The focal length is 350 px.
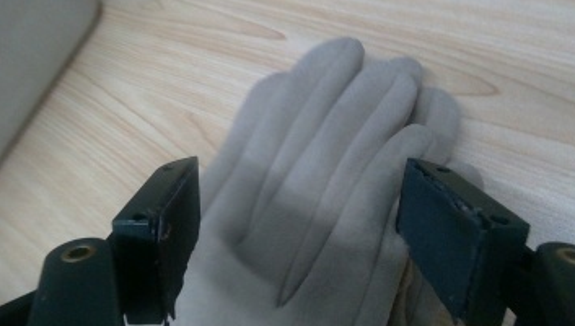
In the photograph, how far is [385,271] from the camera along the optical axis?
0.098 metres

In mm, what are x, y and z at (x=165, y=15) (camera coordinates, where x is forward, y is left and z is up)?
(213, 75, 90)

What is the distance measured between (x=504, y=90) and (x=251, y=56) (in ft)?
0.369

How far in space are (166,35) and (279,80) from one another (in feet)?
0.287

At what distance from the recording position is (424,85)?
0.147 m

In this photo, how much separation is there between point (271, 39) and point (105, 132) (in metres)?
0.105

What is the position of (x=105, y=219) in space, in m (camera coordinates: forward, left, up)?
(0.171, 0.092, -0.028)

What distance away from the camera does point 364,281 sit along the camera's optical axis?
0.098 metres

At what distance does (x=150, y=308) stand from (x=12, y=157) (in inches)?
7.91

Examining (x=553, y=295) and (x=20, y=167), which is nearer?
(x=553, y=295)

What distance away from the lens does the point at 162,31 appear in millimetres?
208

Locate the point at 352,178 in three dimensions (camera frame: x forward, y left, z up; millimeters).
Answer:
(117, -21, -5)

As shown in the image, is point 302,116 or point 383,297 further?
point 302,116

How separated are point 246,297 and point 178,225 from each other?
37 millimetres

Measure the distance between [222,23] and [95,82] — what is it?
87mm

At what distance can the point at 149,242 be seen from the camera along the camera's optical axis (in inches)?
2.60

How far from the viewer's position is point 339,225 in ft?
0.353

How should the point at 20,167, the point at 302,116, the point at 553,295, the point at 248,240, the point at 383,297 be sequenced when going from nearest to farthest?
1. the point at 553,295
2. the point at 383,297
3. the point at 248,240
4. the point at 302,116
5. the point at 20,167

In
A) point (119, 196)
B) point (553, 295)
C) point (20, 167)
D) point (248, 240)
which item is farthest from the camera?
point (20, 167)

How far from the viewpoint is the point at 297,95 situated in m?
0.152

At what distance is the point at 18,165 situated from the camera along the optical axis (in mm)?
202

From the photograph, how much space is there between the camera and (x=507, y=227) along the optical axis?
0.219 feet

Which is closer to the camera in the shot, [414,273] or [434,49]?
[414,273]
